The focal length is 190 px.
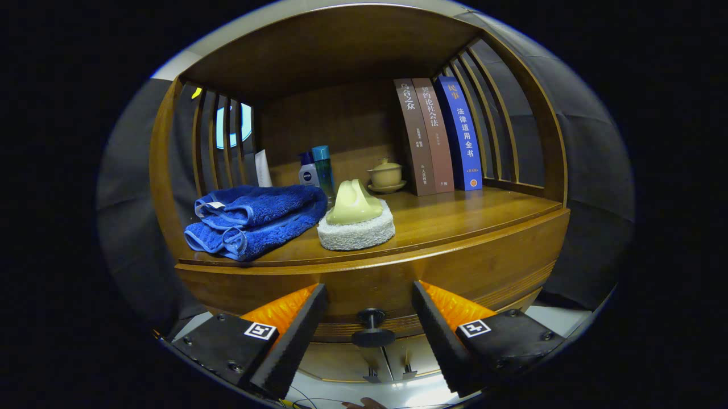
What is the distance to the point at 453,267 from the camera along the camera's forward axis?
130mm

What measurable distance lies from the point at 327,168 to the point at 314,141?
131 millimetres

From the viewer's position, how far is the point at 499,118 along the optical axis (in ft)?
0.728

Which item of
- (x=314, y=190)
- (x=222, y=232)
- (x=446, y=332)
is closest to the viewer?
(x=446, y=332)

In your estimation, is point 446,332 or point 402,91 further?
point 402,91

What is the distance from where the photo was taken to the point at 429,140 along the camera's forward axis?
294 millimetres

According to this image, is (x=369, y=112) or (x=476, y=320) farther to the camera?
(x=369, y=112)

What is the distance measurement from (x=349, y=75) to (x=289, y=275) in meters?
0.511

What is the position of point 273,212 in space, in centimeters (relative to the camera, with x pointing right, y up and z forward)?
(-10.6, -0.1, 19.1)

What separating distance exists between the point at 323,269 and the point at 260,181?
35.1cm

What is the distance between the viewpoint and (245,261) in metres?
0.148

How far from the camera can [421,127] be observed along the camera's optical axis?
287mm

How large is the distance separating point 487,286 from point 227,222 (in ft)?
0.946

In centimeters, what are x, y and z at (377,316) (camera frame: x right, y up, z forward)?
(0.8, -9.9, 13.1)

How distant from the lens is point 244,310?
0.456ft

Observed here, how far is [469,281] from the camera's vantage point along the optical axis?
0.133m

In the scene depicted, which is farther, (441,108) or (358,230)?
(441,108)

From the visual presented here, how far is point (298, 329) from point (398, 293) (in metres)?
0.086

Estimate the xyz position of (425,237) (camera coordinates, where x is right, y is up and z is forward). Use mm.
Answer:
(49, -25, 154)

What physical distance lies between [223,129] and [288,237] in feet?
1.106

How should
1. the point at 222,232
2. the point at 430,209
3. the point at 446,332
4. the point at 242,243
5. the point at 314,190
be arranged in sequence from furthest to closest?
the point at 314,190 > the point at 430,209 > the point at 222,232 > the point at 242,243 > the point at 446,332

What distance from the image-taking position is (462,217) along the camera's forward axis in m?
0.184

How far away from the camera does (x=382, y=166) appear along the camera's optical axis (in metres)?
0.382
